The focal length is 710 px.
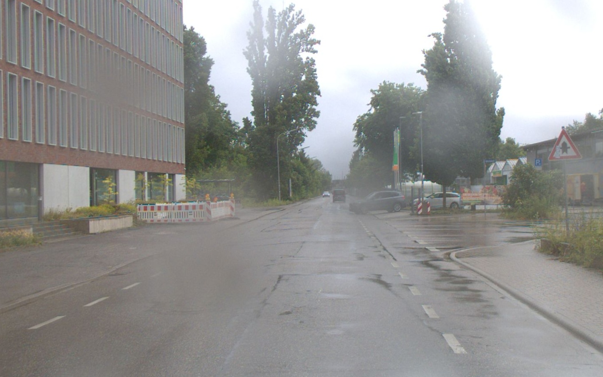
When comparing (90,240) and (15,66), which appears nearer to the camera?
(90,240)

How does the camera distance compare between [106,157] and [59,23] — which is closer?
[59,23]

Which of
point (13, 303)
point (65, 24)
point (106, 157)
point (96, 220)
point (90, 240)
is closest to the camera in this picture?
point (13, 303)

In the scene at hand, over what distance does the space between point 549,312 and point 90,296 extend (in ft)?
26.7

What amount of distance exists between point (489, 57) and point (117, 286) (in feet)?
127

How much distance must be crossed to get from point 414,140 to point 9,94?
44.8 m

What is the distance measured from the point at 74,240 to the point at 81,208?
12.0 m

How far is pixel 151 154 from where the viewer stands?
2156 inches

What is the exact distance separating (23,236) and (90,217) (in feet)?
39.1

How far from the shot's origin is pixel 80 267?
760 inches

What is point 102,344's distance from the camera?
26.7 feet

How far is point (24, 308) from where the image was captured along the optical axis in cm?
1232

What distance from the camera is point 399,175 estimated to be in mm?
64994

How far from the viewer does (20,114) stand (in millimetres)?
34944

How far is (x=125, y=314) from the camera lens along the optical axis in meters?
10.4

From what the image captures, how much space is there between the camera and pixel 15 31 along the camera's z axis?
34.7m

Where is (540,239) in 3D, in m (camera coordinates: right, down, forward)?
(6.00, 1.23, 17.55)

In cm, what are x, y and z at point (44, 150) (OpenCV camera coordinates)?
(-1303, -185, 3749)

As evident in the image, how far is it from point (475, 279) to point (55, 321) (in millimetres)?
7194

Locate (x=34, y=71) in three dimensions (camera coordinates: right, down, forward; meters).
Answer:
(-13.20, -5.51, 36.51)

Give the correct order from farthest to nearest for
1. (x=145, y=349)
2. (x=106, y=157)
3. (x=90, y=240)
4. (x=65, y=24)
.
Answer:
(x=106, y=157), (x=65, y=24), (x=90, y=240), (x=145, y=349)

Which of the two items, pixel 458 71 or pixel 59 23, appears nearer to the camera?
pixel 59 23

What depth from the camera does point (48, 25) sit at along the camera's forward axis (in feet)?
125
